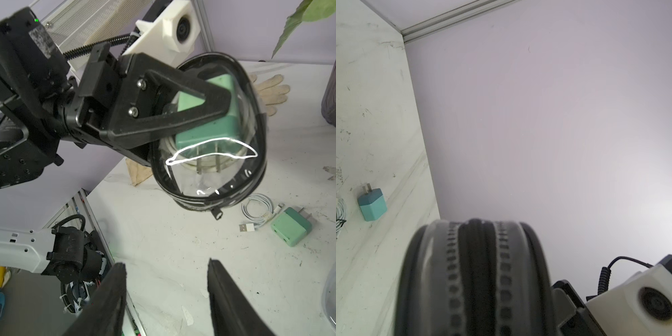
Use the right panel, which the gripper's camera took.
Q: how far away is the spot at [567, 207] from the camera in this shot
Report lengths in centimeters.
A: 75.2 centimeters
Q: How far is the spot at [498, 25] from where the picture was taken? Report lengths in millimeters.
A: 697 millimeters
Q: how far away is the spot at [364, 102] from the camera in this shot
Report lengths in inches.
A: 18.1 inches
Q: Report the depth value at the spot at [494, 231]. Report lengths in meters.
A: 0.081 meters
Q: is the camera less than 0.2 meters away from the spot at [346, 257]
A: no
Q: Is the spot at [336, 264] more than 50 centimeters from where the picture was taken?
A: no
